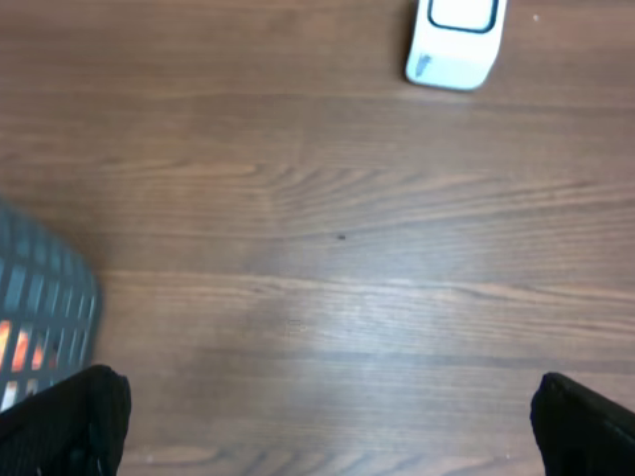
### Tell me if the point at (470, 279) is beyond 24 centimeters from the camera. Reply YES or NO.
YES.

### Taking 60 centimeters as the threshold, is the point at (525, 344) beyond it from the camera? Reply YES or NO.
NO.

### More than 70 centimeters between the camera and the point at (164, 69)? Reply YES or NO.
NO.

### Estimate the true distance between the point at (525, 344) and the point at (484, 151).
In the real scene, the point at (525, 344) and the point at (484, 151) are separated by 21.2 centimeters, point to point.

### Is the point at (484, 151) more in the foreground than the point at (420, 414)? Reply YES or NO.
NO.

### Please tell me the depth of the point at (307, 450) as seen from the camera.
The distance between the camera and the point at (307, 450) comes out to 39.2 centimeters.

